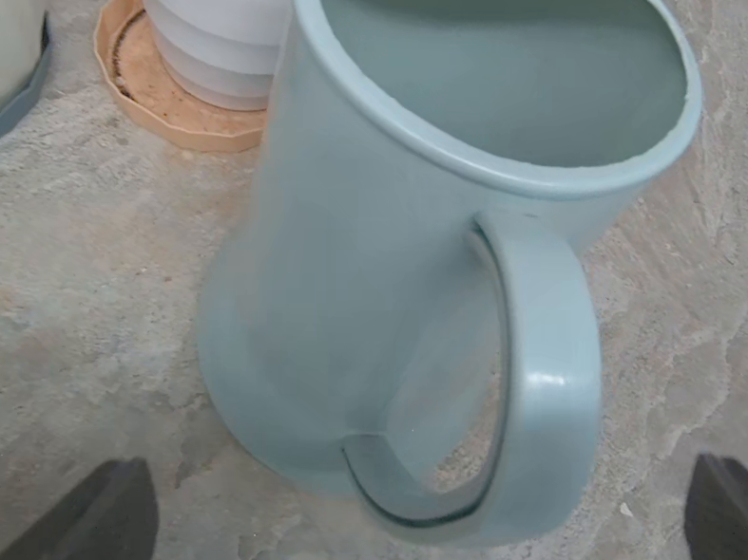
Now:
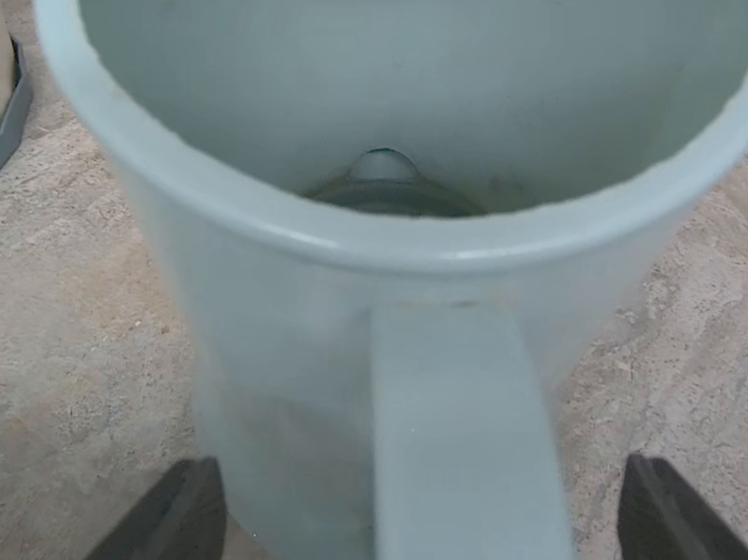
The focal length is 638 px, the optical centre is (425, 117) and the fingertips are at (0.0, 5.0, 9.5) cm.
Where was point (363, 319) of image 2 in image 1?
[470, 220]
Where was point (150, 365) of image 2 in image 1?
[154, 306]
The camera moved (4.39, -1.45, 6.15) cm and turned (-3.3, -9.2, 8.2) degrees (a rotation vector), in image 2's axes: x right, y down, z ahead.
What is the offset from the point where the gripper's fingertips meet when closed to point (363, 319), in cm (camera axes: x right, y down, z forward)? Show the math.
In image 1: (470, 220)
Lens distortion: small
With the camera's turn undone = (470, 220) rotated by (3.3, 9.2, -8.2) degrees = (586, 170)
Disparity in x = 586 − 363 = 223 px
Pixels from centre = 586 − 425 = 161 px
Depth = (focal length × move right − pixels from centre × move ahead) ÷ disparity = (638 × 4.39 − 161 × 6.15) ÷ 223 = (2800.82 − 990.15) ÷ 223 = 1810.67 ÷ 223 = 8.1 cm
Right of the camera ≈ -0.8 cm
Down from the camera ≈ 2.4 cm
Offset = (right, down, depth) − fingertips = (-0.8, 2.4, 8.1) − (0.0, 5.0, 9.5) = (-0.8, -2.6, -1.4) cm
Between the fingers? no
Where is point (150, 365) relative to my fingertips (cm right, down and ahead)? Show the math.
In image 1: (154, 306)
Lens distortion: small
With the camera's turn undone = (154, 306) rotated by (3.3, 9.2, -8.2) degrees = (296, 286)
Disparity in x = 296 − 150 = 146 px
Pixels from centre = 296 − 425 = -129 px
Depth = (focal length × move right − pixels from centre × move ahead) ÷ disparity = (638 × 4.39 − (-129) × 6.15) ÷ 146 = (2800.82 − (-793.35)) ÷ 146 = 3594.17 ÷ 146 = 24.6 cm
Right of the camera ≈ -10.6 cm
Down from the camera ≈ 8.9 cm
Offset = (right, down, depth) − fingertips = (-10.6, 8.9, 24.6) − (0.0, 5.0, 9.5) = (-10.6, 3.9, 15.1) cm
Between the fingers? no
